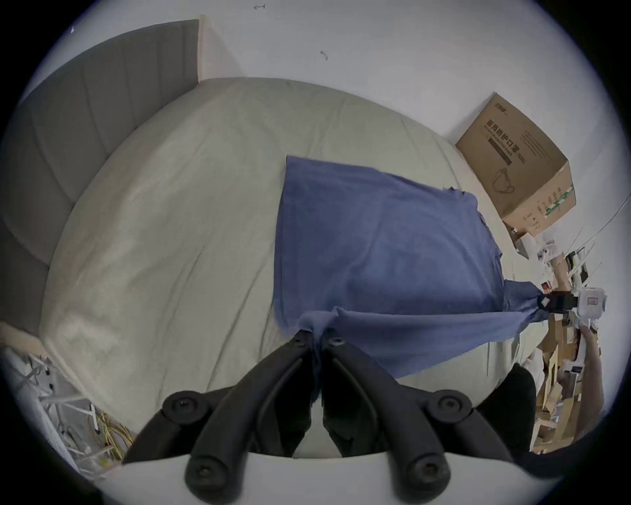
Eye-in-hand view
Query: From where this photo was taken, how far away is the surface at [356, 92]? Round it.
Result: 68 cm
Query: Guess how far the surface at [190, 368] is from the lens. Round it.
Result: 15 cm
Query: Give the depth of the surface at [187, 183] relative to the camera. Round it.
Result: 26 cm
